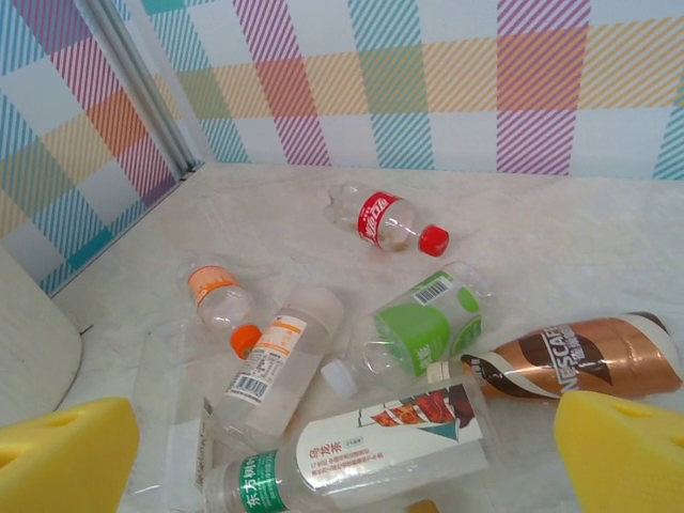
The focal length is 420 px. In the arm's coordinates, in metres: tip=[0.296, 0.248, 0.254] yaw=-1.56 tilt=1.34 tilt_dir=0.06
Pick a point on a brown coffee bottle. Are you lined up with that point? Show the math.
Brown coffee bottle: pixel (584, 358)
Where the gripper would land if it went straight down: below the image
Offset right in the image ≈ 0.127 m
Offset up in the image ≈ 0.124 m
Image right, in the arm's axes = (cos(yaw), sin(yaw)) = (cos(-1.56), sin(-1.56)) = (0.011, -1.000)
Image up, in the arm's axes = (-sin(yaw), cos(yaw)) = (1.000, 0.011)
Move = offset right × image right + offset up × image up = 0.127 × (0.011, -1.000) + 0.124 × (1.000, 0.011) = (0.125, -0.126) m
New position = tip + move = (0.296, 0.248) + (0.125, -0.126) = (0.421, 0.122) m
Length of the move = √(0.125² + (-0.126)²) = 0.177 m
Lined up (within 0.02 m)? 0.177 ≥ 0.02, so no
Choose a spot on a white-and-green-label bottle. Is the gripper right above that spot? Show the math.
White-and-green-label bottle: pixel (353, 460)
Where the gripper would land if it went straight down: below the image
Offset right in the image ≈ -0.033 m
Offset up in the image ≈ 0.072 m
Image right, in the arm's axes = (cos(yaw), sin(yaw)) = (cos(-1.56), sin(-1.56)) = (0.011, -1.000)
Image up, in the arm's axes = (-sin(yaw), cos(yaw)) = (1.000, 0.011)
Move = offset right × image right + offset up × image up = -0.033 × (0.011, -1.000) + 0.072 × (1.000, 0.011) = (0.072, 0.034) m
New position = tip + move = (0.296, 0.248) + (0.072, 0.034) = (0.368, 0.282) m
Length of the move = √(0.072² + 0.034²) = 0.080 m
Lined up (within 0.02 m)? 0.080 ≥ 0.02, so no
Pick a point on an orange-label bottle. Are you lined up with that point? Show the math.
Orange-label bottle: pixel (219, 299)
Where the gripper would land if it went straight down: below the image
Offset right in the image ≈ -0.165 m
Offset up in the image ≈ 0.248 m
Image right, in the arm's axes = (cos(yaw), sin(yaw)) = (cos(-1.56), sin(-1.56)) = (0.011, -1.000)
Image up, in the arm's axes = (-sin(yaw), cos(yaw)) = (1.000, 0.011)
Move = offset right × image right + offset up × image up = -0.165 × (0.011, -1.000) + 0.248 × (1.000, 0.011) = (0.246, 0.168) m
New position = tip + move = (0.296, 0.248) + (0.246, 0.168) = (0.542, 0.416) m
Length of the move = √(0.246² + 0.168²) = 0.298 m
Lined up (within 0.02 m)? 0.298 ≥ 0.02, so no
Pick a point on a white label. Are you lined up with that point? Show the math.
White label: pixel (274, 358)
Where the gripper would land if it went straight down: below the image
Offset right in the image ≈ -0.098 m
Offset up in the image ≈ 0.164 m
Image right, in the arm's axes = (cos(yaw), sin(yaw)) = (cos(-1.56), sin(-1.56)) = (0.011, -1.000)
Image up, in the arm's axes = (-sin(yaw), cos(yaw)) = (1.000, 0.011)
Move = offset right × image right + offset up × image up = -0.098 × (0.011, -1.000) + 0.164 × (1.000, 0.011) = (0.163, 0.100) m
New position = tip + move = (0.296, 0.248) + (0.163, 0.100) = (0.459, 0.348) m
Length of the move = √(0.163² + 0.100²) = 0.191 m
Lined up (within 0.02 m)? 0.191 ≥ 0.02, so no
